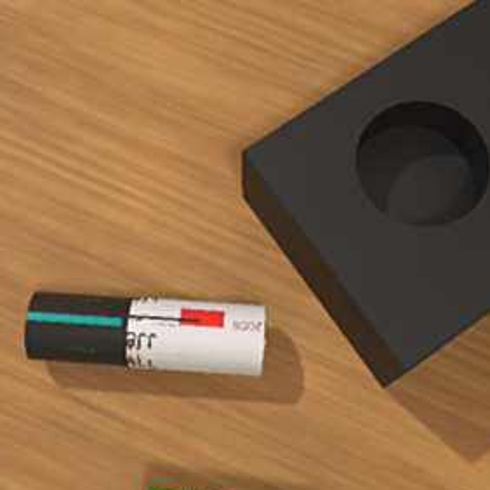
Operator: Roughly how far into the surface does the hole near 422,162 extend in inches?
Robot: 0.7
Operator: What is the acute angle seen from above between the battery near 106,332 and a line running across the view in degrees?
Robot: 4
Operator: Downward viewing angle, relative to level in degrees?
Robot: 74
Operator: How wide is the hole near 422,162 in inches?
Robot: 1.5
